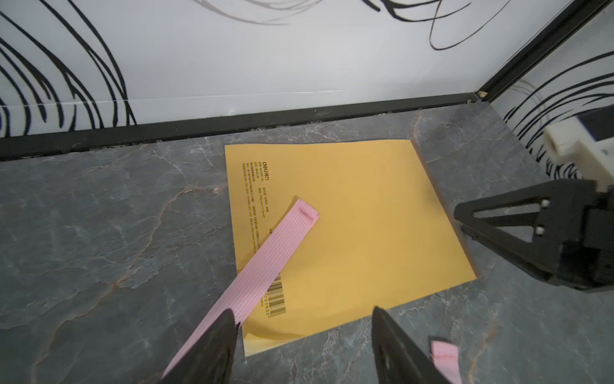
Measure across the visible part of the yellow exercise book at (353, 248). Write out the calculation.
Actual size ≈ 17.8 cm
Edge pixels: (342, 142), (361, 318)
Size in the image = √((361 − 342)² + (318 − 142)²) = 177 px
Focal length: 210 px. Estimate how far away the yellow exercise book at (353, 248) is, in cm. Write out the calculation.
Depth = focal length × actual size ÷ size in the image = 210 × 17.8 ÷ 177 = 21.1 cm
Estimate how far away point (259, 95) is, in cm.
26.6
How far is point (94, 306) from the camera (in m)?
0.150
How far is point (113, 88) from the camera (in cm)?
20.3
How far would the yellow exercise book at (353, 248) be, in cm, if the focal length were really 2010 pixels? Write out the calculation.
Depth = focal length × actual size ÷ size in the image = 2010 × 17.8 ÷ 177 = 202.1 cm
